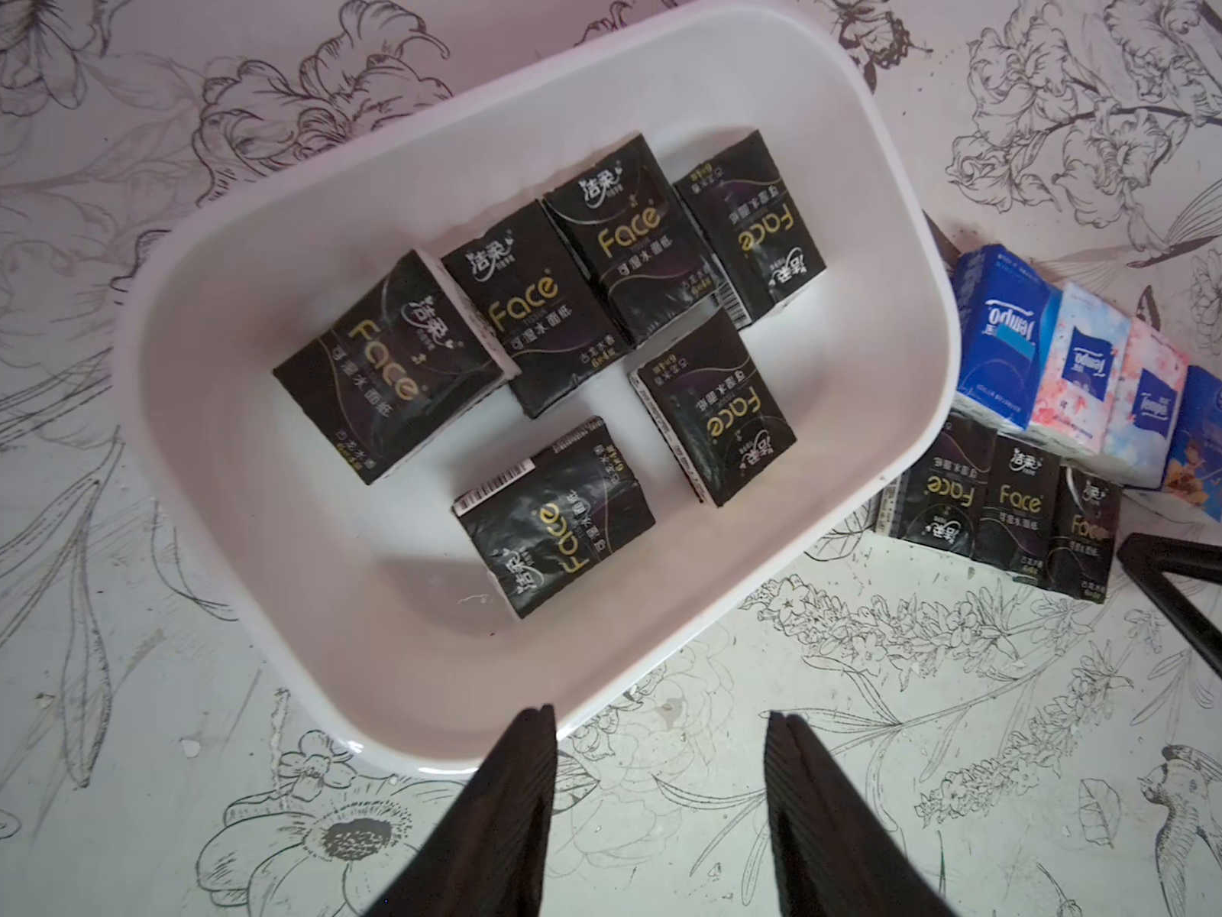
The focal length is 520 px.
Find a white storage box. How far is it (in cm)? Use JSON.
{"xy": [900, 262], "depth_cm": 19.7}
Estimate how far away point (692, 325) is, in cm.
22.2
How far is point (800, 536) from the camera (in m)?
0.18
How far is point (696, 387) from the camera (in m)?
0.20
